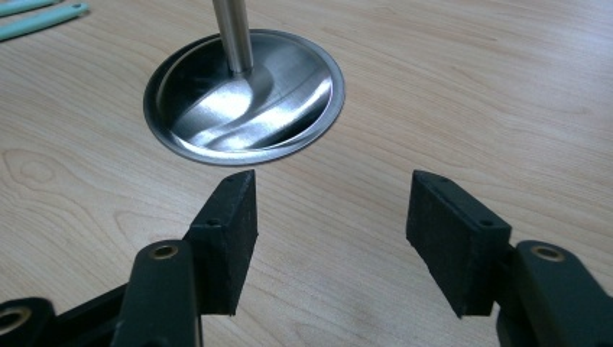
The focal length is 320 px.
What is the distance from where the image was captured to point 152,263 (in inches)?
2.50

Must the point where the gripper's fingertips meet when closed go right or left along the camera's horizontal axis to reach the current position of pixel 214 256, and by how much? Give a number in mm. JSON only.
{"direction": "left", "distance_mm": 30}

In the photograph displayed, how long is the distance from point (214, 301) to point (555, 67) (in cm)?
30.9

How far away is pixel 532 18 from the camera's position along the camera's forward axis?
0.964 feet

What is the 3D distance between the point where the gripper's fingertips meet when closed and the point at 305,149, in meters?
0.09

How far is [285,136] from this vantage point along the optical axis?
20.4cm

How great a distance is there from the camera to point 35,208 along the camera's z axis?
0.18 m

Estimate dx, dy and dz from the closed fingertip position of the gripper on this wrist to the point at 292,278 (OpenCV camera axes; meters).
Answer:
(-0.015, 0.046, 0.044)

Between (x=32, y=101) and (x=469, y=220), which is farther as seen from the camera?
(x=32, y=101)

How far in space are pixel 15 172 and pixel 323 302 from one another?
20.1 centimetres

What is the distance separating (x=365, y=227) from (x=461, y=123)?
0.356ft

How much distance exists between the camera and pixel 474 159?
199mm

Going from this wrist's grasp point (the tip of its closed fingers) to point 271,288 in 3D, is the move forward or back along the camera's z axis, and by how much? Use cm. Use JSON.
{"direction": "forward", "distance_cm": 4.1}

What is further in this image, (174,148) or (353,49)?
(353,49)

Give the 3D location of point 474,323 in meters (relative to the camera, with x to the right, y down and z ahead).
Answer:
(0.079, 0.070, 0.145)

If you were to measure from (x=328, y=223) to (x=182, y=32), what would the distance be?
220 mm

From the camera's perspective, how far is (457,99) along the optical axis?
230 mm

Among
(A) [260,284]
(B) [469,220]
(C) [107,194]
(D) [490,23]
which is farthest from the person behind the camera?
(D) [490,23]

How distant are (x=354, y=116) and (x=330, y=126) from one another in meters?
0.02

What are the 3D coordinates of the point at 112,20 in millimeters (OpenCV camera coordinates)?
(-179, -141, 288)

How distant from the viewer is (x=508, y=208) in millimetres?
179

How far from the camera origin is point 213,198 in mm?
85

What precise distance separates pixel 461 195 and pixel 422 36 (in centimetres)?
23.7

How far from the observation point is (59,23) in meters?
0.28

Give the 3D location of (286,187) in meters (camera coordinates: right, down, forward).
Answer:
(-0.011, 0.008, 0.187)

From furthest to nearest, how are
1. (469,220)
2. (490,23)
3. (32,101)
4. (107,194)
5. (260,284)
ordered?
(490,23), (32,101), (107,194), (260,284), (469,220)

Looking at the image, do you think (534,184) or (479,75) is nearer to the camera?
(534,184)
